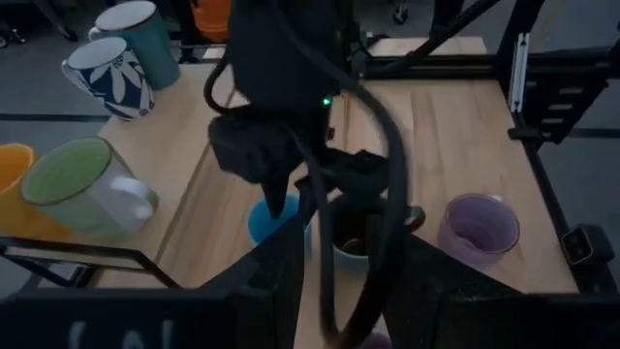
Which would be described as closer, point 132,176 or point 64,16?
point 132,176

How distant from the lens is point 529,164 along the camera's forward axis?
0.556 meters

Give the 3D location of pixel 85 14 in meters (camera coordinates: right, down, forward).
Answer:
(-2.326, -1.680, 3.193)

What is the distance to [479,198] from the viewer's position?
41.5 centimetres

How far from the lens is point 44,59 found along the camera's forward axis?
108.22 inches

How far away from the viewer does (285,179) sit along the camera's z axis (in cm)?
32.8

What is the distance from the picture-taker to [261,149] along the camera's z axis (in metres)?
0.218

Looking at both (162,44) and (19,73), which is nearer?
(162,44)

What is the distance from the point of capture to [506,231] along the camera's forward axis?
1.300 ft

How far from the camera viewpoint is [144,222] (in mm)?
372

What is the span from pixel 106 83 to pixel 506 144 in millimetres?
678

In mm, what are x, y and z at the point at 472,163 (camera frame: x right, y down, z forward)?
(292, -26, 570)

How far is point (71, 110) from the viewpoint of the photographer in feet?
7.390

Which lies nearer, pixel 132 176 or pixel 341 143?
pixel 132 176

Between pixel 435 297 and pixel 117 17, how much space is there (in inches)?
23.57

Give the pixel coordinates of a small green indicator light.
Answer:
(325,102)

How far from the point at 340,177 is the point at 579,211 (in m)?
1.618

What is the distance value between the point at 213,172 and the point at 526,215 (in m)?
0.554
